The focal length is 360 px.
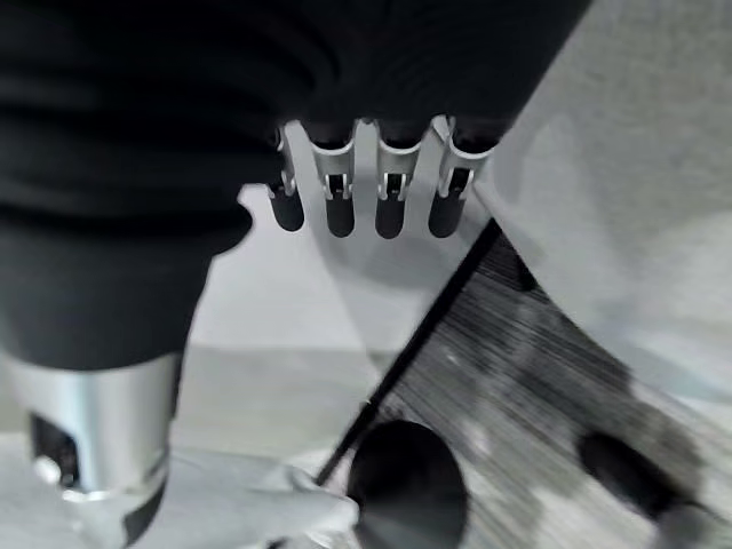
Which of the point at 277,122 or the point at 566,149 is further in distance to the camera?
the point at 566,149

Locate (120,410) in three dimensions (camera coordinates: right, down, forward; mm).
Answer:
(-44, 23, 70)

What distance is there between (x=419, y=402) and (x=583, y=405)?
0.308m

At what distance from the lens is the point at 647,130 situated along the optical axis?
0.149m

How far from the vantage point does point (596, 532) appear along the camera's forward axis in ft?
1.948

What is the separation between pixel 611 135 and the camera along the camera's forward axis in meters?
0.161

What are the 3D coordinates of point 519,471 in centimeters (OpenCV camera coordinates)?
(31.5, 33.2, 66.8)

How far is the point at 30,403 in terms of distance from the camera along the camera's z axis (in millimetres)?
66

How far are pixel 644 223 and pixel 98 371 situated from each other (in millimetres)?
228

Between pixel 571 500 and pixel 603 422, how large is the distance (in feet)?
0.475

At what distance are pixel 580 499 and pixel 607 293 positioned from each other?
0.567 meters

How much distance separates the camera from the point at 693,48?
0.397ft

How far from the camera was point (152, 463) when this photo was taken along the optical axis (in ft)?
0.276

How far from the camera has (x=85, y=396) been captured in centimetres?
6.5

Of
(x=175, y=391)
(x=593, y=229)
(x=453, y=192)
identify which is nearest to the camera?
(x=175, y=391)

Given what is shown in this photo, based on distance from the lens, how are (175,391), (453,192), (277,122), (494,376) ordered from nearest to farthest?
(277,122) < (175,391) < (453,192) < (494,376)

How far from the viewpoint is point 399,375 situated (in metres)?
0.816

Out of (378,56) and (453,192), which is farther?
(453,192)

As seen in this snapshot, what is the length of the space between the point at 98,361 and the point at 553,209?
231mm

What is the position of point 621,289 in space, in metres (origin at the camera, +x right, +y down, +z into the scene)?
(0.165, -0.001, 0.219)

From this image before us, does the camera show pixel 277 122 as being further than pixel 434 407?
No

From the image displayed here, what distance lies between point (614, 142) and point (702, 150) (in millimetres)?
31

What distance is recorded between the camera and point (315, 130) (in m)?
0.139
